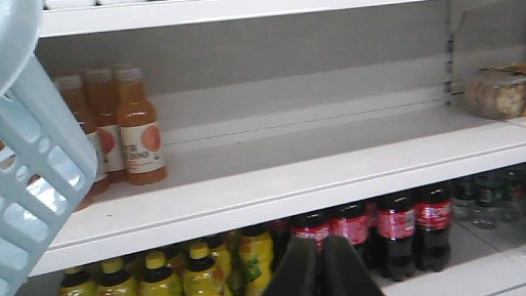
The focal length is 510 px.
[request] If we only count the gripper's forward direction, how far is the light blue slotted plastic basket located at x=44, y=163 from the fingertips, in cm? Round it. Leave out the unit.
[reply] 12
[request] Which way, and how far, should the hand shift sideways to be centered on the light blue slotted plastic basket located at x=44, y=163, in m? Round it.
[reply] left: 0.13
